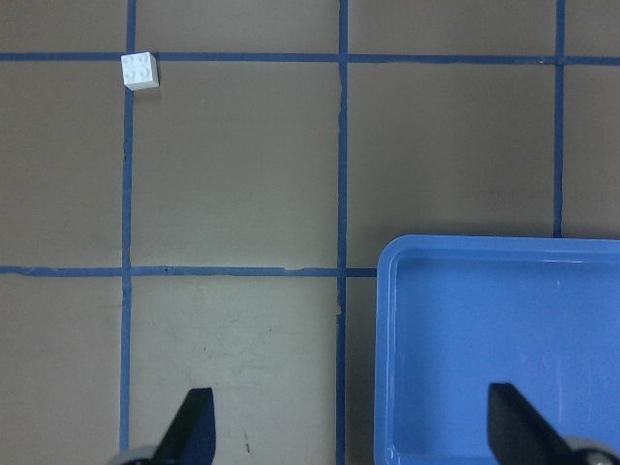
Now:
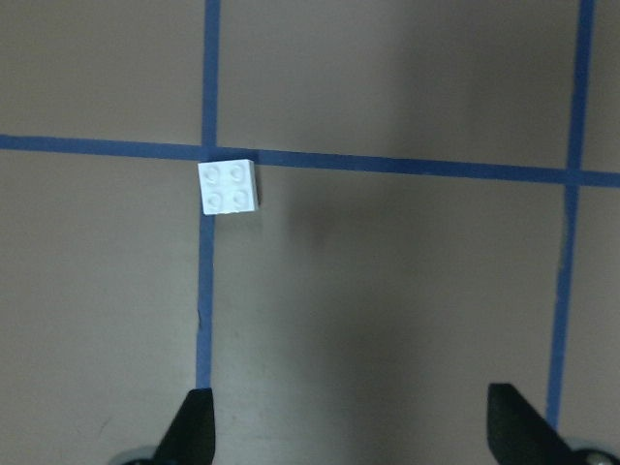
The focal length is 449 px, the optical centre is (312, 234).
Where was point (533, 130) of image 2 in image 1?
[317, 32]
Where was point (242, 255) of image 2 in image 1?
[151, 115]
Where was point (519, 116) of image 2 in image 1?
[308, 24]
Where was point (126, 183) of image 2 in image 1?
[80, 76]
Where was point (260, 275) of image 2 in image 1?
[162, 127]
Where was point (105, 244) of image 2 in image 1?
[67, 114]
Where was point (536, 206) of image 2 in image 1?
[325, 77]
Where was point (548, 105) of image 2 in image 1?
[324, 17]
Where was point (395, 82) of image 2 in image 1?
[235, 10]
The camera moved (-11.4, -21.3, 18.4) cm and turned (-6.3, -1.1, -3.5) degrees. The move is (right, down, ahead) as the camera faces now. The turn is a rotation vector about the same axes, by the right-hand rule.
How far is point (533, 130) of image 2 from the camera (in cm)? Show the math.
Same point in image 1: (317, 32)
Lens distortion: small
Without the rotation = (317, 32) rotated by (6.3, 1.1, 3.5) degrees = (341, -30)
Shift in x = 341 - 533 = -192 px
Pixels from centre = 341 - 312 = 29 px
Depth = (focal length * move right - pixels from centre * move ahead) / shift = (449 * (-11.4) - 29 * 18.4) / (-192) = (-5118.6 - 533.6) / (-192) = -5652.2 / (-192) = 29.4 cm
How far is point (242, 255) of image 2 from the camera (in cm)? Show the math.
Same point in image 1: (151, 115)
Lens distortion: small
Without the rotation = (151, 115) rotated by (6.3, 1.1, 3.5) degrees = (164, 52)
Shift in y = 52 - 255 = -203 px
Pixels from centre = 52 - 234 = -182 px
Depth = (focal length * move down - pixels from centre * move ahead) / shift = (449 * (-21.3) - (-182) * 18.4) / (-203) = (-9563.7 - (-3348.8)) / (-203) = -6214.9 / (-203) = 30.6 cm
